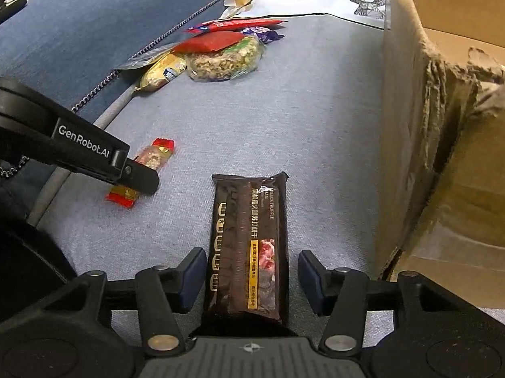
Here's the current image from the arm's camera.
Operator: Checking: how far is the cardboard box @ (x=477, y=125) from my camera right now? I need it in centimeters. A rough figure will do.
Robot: 6 centimeters.
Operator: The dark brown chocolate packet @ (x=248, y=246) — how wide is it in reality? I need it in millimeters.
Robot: 37 millimeters.
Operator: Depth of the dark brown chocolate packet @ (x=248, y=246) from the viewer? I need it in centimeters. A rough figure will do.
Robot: 15 centimeters.
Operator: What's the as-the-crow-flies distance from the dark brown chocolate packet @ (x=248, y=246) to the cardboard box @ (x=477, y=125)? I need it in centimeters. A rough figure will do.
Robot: 11 centimeters.
